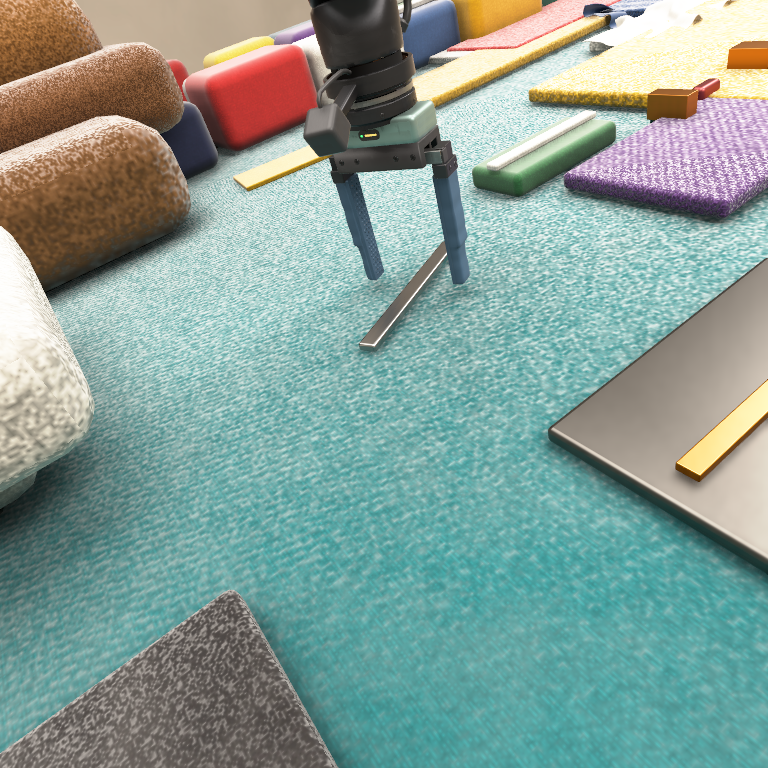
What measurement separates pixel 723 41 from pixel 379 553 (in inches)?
35.95

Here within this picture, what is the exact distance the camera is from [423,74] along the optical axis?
3.775 ft

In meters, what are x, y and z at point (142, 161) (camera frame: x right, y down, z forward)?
(-0.319, -0.294, 0.750)

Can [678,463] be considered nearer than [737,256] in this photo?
Yes

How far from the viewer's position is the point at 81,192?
0.724 meters

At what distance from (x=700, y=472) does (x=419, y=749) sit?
19.2 cm

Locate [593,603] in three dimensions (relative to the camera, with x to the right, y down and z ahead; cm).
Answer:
(10.1, 10.6, 27.4)

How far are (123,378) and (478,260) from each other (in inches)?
14.38

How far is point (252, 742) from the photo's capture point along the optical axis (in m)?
0.242

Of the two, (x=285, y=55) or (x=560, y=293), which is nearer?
(x=560, y=293)

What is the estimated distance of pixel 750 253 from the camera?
456 millimetres

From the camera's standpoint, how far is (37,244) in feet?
2.360

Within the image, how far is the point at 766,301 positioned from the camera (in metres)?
0.390

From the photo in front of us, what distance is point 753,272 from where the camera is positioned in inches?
16.43

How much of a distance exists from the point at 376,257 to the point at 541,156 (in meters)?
0.251

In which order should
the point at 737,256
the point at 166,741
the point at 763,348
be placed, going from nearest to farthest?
1. the point at 166,741
2. the point at 763,348
3. the point at 737,256

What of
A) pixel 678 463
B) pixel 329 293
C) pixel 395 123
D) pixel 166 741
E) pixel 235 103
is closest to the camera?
pixel 166 741

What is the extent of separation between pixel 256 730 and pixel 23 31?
3.281 ft

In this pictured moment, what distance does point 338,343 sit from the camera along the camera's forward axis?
50.6 cm

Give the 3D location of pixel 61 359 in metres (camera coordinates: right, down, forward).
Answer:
(-0.187, -0.014, 0.330)

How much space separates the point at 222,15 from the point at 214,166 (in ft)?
4.407

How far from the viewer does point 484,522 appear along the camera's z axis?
32.5cm

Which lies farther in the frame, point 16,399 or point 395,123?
point 395,123
